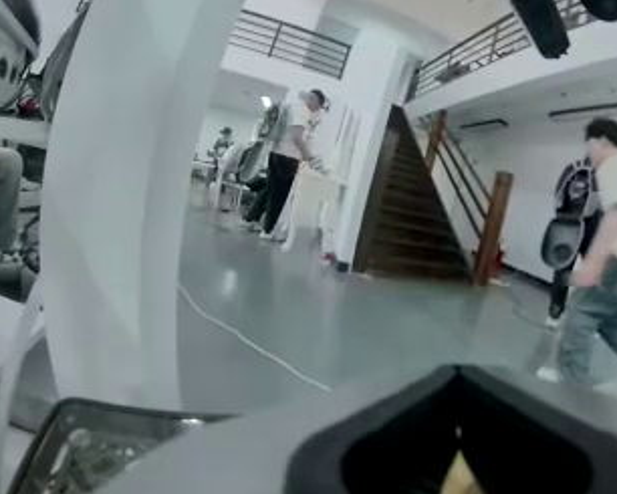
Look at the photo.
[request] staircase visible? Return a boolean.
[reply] True
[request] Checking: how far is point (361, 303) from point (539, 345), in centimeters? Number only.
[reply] 121
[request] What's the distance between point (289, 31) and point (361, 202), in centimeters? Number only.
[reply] 531
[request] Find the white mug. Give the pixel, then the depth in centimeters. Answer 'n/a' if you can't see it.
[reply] n/a
